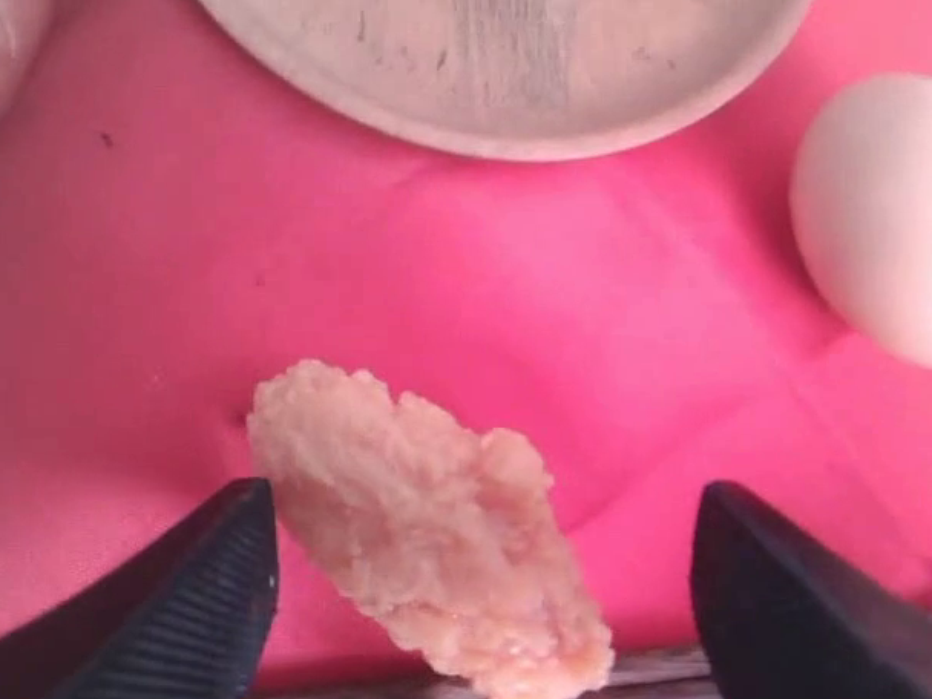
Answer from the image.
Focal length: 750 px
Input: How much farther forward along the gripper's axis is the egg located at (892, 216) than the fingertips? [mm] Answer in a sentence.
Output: The approach depth from the fingertips to the egg located at (892, 216) is about 30 mm.
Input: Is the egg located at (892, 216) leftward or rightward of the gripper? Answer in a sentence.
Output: In this image, the egg located at (892, 216) sits on the gripper's right.
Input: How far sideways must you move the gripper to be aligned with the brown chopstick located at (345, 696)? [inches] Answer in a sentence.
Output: In the left-right direction, the brown chopstick located at (345, 696) is displaced from the claw by 1.0 in to the left.
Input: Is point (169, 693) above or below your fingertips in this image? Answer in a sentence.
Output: Point (169, 693) appears below the fingertips in the image.
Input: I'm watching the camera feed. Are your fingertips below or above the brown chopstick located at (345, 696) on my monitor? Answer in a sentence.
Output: The fingertips appear above the brown chopstick located at (345, 696) in the camera image.
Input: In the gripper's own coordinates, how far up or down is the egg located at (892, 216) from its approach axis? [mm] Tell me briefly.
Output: It's 44 mm up in the gripper's frame.
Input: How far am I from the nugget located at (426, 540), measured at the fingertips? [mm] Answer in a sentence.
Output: The gap from the gripper tips to the nugget located at (426, 540) is around 15 mm.
